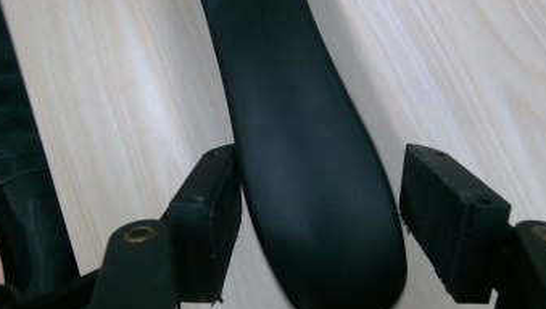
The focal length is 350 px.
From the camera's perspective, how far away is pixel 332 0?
7.58 inches

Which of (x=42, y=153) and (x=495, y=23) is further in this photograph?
(x=42, y=153)

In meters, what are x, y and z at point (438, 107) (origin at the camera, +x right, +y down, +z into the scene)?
(0.086, -0.025, 0.175)

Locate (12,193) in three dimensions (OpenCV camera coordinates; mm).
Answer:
(-145, 22, 202)

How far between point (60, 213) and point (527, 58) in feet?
0.869

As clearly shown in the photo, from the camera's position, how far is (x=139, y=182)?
0.189 m

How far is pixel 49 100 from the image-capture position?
0.205 meters

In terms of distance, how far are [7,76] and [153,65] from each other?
0.097 meters

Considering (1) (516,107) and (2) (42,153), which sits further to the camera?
(2) (42,153)

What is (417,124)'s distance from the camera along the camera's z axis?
17.5cm

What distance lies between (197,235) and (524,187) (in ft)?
0.545

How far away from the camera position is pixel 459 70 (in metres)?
0.177

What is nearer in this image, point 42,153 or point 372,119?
point 372,119

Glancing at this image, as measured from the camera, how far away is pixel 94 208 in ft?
0.624

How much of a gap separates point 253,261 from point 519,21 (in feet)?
0.615

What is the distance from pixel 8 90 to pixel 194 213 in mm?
211

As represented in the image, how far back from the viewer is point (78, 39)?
209 mm

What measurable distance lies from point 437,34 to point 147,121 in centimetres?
16.4

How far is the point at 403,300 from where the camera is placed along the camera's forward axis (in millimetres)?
163

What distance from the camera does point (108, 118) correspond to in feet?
0.649

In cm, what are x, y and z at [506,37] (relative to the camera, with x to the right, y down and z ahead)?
(12.4, -6.2, 17.7)
